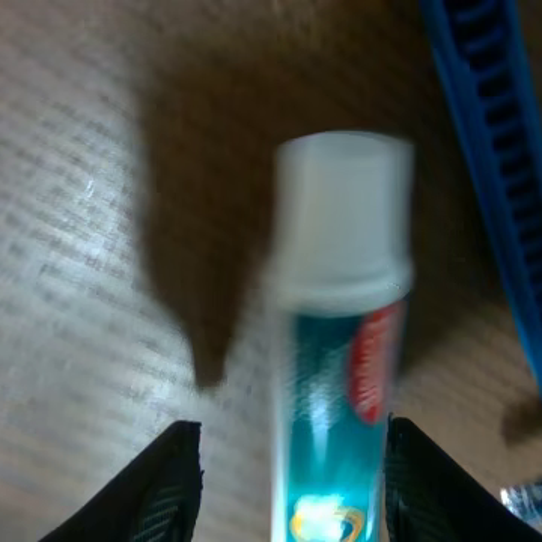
Query: Where does the razor at pixel column 473, row 24 sit laterally compared with the fingertips? Answer in a sentence.
Result: To be in line with the razor at pixel column 473, row 24, the fingertips should slide 29 millimeters right.
Query: distance camera the razor at pixel column 473, row 24
Answer in a sentence.
Result: In camera coordinates, the razor at pixel column 473, row 24 has a depth of 70 millimeters.
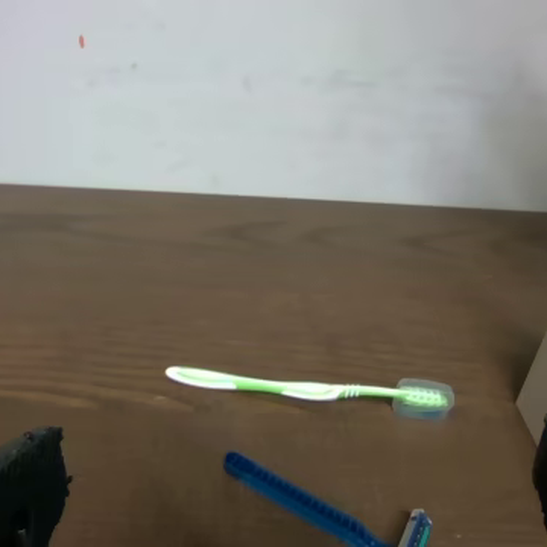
Query: Where does the toothbrush at pixel column 193, row 377 sit laterally compared with the fingertips? Answer in a sentence.
Result: To be in line with the toothbrush at pixel column 193, row 377, the fingertips should slide 67 millimeters left.
Query: distance camera the toothbrush at pixel column 193, row 377
Answer in a sentence.
Result: In camera coordinates, the toothbrush at pixel column 193, row 377 has a depth of 341 millimeters.
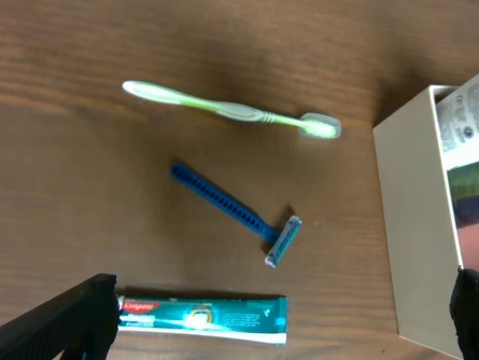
Query: Where does the toothbrush at pixel column 320, row 126 sit laterally compared with the fingertips? Answer in a sentence.
Result: To be in line with the toothbrush at pixel column 320, row 126, the fingertips should slide 37 millimeters right.
Query: distance camera the green packet at pixel column 250, row 320
Answer in a sentence.
Result: In camera coordinates, the green packet at pixel column 250, row 320 has a depth of 265 millimeters.
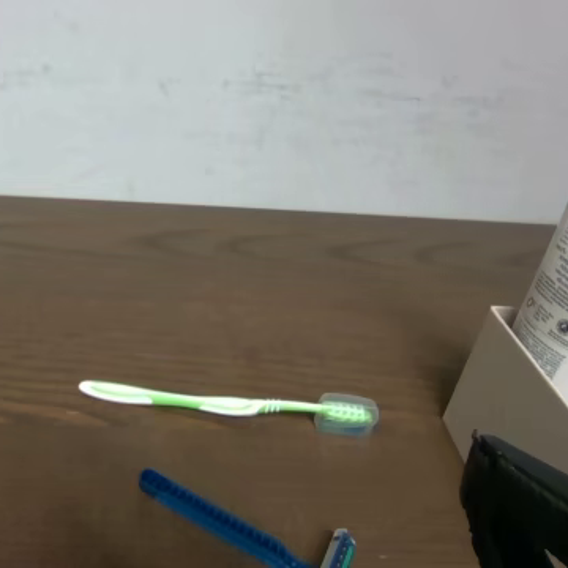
Query: Where does the green toothbrush at pixel column 347, row 415 sit laterally compared with the fingertips? Answer in a sentence.
Result: To be in line with the green toothbrush at pixel column 347, row 415, the fingertips should slide 86 millimeters right.
Query: distance camera the green toothbrush at pixel column 347, row 415
Answer in a sentence.
Result: In camera coordinates, the green toothbrush at pixel column 347, row 415 has a depth of 314 millimeters.
